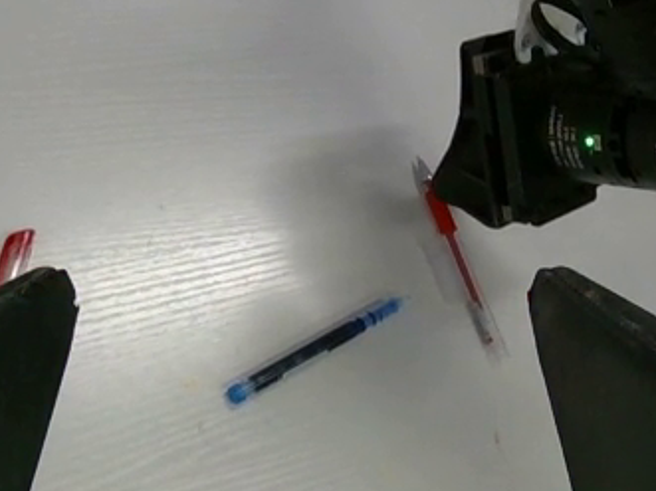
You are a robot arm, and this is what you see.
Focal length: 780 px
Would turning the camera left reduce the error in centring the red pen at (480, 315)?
No.
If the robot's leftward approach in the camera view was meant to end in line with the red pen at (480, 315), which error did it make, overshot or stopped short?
Overshot.
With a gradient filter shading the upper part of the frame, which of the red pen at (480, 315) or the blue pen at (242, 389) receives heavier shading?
The red pen.
